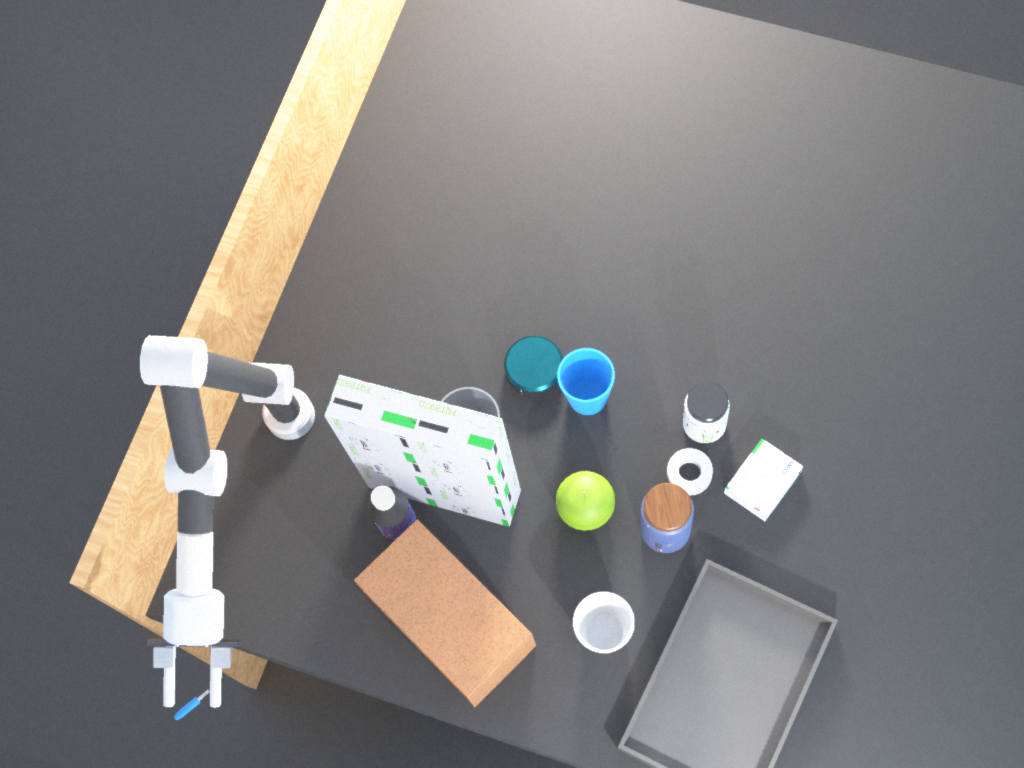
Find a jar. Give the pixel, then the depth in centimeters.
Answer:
(666,517), 192.5 centimeters

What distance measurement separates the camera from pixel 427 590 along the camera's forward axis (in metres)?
1.947

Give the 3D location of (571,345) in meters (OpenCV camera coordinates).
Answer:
(0.086, -0.056, 2.151)

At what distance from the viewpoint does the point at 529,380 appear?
2101mm

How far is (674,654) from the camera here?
6.525 ft

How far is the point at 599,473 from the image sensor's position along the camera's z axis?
208.4 centimetres

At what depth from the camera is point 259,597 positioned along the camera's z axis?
6.764 ft

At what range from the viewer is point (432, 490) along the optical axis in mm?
1999

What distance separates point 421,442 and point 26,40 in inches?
73.98

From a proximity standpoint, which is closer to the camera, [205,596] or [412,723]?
[205,596]

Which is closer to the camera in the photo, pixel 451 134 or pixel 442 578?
pixel 442 578

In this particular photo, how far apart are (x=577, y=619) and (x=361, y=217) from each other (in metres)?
0.708

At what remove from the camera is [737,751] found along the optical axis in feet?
6.367

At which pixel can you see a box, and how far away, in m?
(446, 612), 1.935 m

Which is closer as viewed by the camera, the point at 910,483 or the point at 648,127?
the point at 910,483

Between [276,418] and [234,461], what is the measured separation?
0.099 m

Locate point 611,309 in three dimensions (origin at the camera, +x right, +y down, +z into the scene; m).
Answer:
(0.145, -0.109, 2.165)

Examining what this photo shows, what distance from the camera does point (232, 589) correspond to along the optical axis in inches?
81.43

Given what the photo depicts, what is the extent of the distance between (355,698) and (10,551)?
72.7 centimetres
